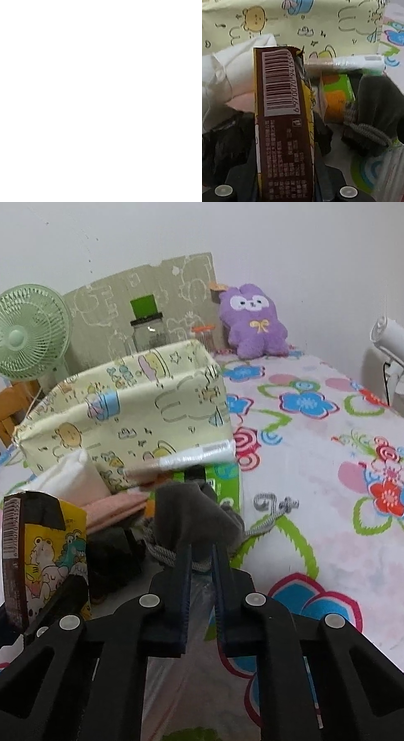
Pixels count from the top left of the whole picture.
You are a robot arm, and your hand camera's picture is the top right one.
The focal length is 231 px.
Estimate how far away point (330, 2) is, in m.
0.195
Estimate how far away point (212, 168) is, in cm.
12.9
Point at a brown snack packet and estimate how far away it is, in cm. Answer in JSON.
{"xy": [283, 121], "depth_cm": 9.0}
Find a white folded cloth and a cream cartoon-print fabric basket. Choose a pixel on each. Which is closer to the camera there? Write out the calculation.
White folded cloth: pixel (213, 81), depth ≈ 13.3 cm
Cream cartoon-print fabric basket: pixel (280, 12), depth ≈ 19.5 cm
Depths: 13.3 < 19.5
Answer: white folded cloth
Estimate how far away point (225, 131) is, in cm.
13.3
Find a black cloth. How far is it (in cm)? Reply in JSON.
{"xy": [216, 151], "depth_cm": 13.0}
